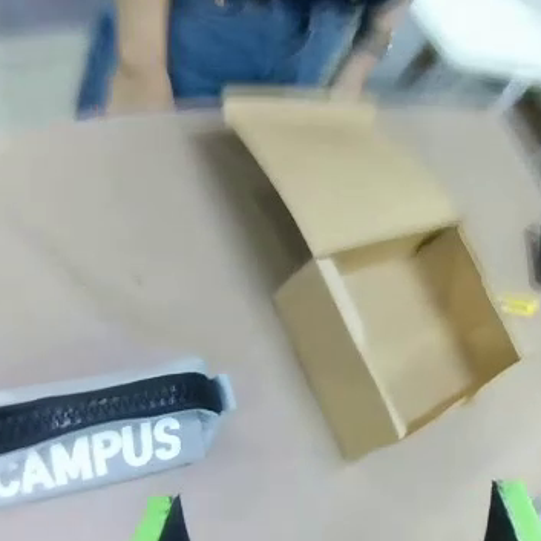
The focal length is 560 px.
the box seen at (x=394, y=325) actual length: 39.5 centimetres
real distance the lid seen at (x=353, y=187) to the box seen at (x=394, y=325): 17.0 centimetres
